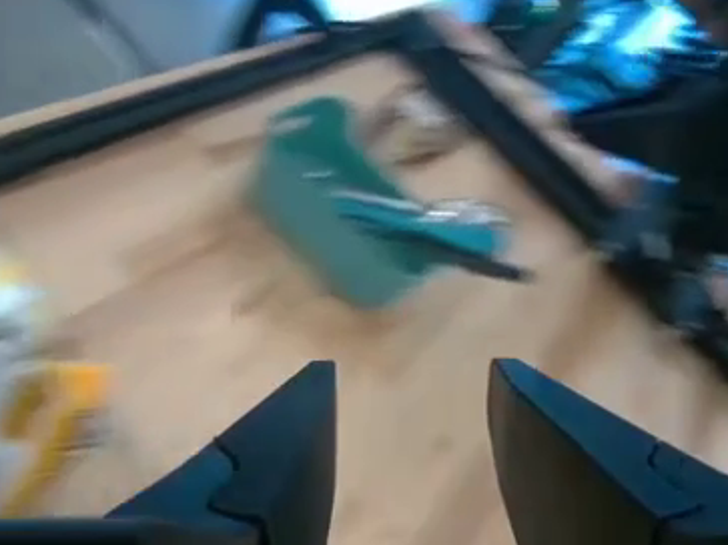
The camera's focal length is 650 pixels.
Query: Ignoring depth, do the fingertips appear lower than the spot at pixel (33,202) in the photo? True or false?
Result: true
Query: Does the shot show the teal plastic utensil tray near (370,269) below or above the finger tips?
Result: above
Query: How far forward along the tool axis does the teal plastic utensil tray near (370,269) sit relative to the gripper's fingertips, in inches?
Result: about 12.1 in
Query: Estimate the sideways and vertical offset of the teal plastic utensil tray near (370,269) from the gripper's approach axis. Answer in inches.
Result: 0.3 in left and 3.4 in down
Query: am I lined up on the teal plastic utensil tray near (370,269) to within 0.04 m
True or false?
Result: false
